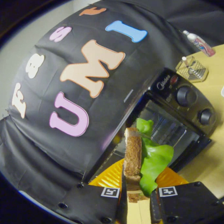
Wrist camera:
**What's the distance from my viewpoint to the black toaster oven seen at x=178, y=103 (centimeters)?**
13.6 centimeters

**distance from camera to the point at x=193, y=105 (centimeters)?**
13.3 centimeters

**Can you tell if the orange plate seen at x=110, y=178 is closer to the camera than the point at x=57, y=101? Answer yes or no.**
yes

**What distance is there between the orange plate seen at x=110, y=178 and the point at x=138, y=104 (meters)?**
0.109 meters

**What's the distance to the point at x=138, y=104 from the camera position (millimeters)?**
140 millimeters

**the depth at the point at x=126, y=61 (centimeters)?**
58.4 centimeters

